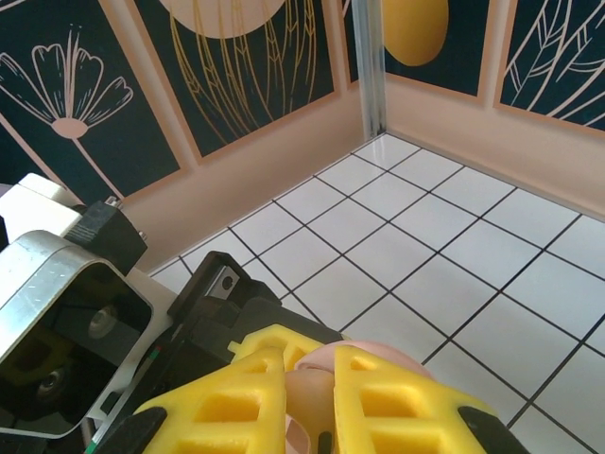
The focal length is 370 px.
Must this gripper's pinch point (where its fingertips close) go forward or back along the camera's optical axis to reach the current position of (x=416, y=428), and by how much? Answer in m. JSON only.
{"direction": "back", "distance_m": 0.036}

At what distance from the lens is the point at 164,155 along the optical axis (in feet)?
2.053

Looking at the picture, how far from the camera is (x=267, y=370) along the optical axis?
79 mm

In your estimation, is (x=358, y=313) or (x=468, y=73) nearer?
(x=358, y=313)

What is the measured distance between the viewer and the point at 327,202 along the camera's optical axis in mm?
682

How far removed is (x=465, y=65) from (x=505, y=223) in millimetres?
273

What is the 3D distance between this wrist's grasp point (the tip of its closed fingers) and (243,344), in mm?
42

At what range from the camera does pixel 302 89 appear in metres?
0.722

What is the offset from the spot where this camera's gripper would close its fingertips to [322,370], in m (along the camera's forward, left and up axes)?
(-0.005, -0.003, 0.002)

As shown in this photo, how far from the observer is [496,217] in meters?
0.577

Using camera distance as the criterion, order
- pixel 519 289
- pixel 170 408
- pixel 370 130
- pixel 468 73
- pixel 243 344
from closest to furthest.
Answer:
pixel 170 408, pixel 243 344, pixel 519 289, pixel 468 73, pixel 370 130

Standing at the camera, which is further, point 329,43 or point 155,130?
point 329,43

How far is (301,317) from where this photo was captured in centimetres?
13.4

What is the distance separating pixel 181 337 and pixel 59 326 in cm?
5.6

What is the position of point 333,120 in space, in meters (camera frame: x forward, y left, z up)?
(0.803, -0.067, 0.237)

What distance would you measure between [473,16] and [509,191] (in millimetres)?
279

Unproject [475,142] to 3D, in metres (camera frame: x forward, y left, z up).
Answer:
(0.683, -0.318, 0.163)

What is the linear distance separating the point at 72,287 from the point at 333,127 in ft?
2.535

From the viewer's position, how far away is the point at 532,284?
0.481 meters

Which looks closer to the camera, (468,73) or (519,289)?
(519,289)

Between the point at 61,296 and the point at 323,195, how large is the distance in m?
0.629

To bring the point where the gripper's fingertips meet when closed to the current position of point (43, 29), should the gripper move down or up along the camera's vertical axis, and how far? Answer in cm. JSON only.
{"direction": "up", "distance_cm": 28.5}

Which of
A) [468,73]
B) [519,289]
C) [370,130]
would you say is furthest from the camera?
[370,130]

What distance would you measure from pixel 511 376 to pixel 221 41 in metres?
0.615

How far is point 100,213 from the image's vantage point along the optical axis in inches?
4.21

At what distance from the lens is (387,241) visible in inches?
23.08

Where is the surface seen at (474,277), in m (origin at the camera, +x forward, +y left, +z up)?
(0.507, -0.235, -0.064)
